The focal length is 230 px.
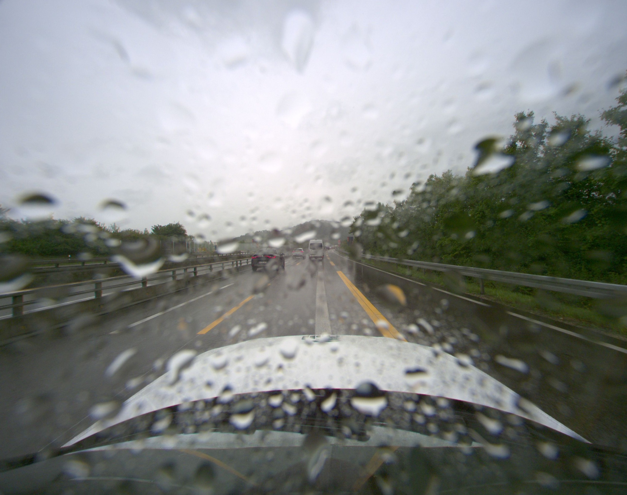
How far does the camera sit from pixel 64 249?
3436cm

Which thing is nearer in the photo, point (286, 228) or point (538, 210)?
point (538, 210)

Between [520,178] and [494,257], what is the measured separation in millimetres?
3809

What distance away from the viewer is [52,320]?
465cm

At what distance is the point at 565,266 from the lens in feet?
26.8

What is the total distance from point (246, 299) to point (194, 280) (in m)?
4.36

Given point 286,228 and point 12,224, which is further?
point 286,228

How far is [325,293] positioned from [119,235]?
55612 millimetres

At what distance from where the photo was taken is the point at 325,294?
24.7 ft

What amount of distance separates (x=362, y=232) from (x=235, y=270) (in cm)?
3658

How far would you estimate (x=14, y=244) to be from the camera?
1158 inches

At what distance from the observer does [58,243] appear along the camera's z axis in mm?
34350

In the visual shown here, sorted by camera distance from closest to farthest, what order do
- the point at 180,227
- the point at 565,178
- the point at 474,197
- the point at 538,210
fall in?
the point at 565,178 → the point at 538,210 → the point at 474,197 → the point at 180,227

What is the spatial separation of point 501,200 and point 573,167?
2.94 metres

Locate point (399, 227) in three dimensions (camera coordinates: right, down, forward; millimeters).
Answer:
(8694, -1986, 25168)

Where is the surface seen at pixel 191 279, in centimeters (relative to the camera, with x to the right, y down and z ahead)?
(-524, 138, 970)

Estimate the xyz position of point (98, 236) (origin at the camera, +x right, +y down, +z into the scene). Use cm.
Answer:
(-4024, -184, 4310)

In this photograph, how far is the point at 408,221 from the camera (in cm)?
2180

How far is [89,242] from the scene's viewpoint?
39346 millimetres

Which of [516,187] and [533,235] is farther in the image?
[516,187]

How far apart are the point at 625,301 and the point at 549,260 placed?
5.97 metres

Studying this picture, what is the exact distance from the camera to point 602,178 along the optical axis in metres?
7.12

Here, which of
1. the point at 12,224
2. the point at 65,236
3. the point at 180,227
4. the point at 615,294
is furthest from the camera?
the point at 180,227
